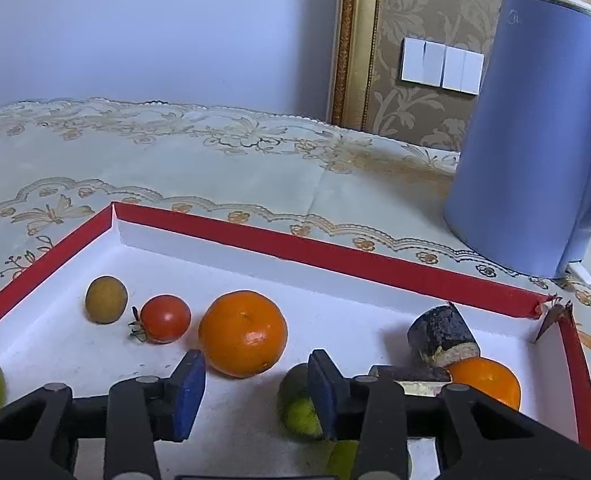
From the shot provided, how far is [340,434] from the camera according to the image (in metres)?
0.09

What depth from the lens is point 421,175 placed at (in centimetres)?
47.3

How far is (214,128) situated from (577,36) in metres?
0.44

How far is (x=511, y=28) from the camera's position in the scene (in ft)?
0.90

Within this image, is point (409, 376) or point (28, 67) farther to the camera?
point (28, 67)

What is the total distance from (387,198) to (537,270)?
0.533ft

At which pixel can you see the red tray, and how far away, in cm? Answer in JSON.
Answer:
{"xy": [273, 245], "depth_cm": 26.8}

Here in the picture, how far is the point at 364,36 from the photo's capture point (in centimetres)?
73.3

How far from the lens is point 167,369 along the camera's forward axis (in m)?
0.20

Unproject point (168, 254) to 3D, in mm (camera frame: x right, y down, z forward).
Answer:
(-90, 10, 288)

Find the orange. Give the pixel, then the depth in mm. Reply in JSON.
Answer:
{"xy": [244, 333], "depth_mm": 191}

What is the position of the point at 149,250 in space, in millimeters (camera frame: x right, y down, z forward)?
(-105, 7, 291)

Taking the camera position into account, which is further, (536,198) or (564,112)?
(536,198)

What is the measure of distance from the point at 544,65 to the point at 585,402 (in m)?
0.23

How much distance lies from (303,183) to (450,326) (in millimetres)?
247

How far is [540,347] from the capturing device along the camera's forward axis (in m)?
0.23

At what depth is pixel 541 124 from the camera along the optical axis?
272mm

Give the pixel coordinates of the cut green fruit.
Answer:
(298, 405)

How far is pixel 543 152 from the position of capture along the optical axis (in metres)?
0.28
